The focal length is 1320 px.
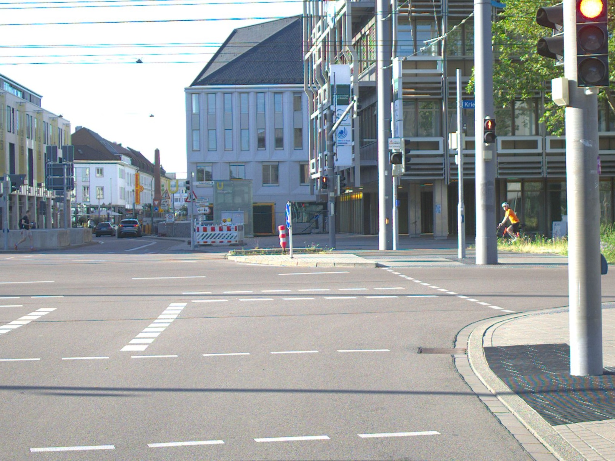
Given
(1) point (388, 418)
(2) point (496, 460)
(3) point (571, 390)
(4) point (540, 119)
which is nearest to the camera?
(2) point (496, 460)

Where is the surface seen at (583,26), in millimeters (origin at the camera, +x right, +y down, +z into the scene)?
(12854, -9423, 61087)

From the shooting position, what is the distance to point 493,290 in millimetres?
22694

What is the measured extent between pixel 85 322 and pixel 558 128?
58.5 meters

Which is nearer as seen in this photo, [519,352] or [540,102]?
[519,352]

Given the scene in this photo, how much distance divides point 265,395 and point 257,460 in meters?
2.64

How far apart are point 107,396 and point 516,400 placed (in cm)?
323

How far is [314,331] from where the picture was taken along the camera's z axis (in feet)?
50.8

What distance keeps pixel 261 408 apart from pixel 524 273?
17.1 m

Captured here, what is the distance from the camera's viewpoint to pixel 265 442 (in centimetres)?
850

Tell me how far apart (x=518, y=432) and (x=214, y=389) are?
293 cm

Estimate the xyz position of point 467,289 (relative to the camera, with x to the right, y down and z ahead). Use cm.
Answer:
(276, 102, 2270)

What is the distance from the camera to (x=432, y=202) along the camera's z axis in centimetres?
7464

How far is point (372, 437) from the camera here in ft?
28.5

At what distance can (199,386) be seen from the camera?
36.2 ft

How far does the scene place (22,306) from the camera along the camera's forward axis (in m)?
19.9

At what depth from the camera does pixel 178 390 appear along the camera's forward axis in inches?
428

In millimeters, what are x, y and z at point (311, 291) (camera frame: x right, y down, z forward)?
(60, 1046, 22728)

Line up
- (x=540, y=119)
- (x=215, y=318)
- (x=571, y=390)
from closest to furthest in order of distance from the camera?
(x=571, y=390)
(x=215, y=318)
(x=540, y=119)

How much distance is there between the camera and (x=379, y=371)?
12.0m

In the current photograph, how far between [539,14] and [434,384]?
47.6m

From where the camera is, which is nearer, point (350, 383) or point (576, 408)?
point (576, 408)

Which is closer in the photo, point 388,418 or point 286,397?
point 388,418
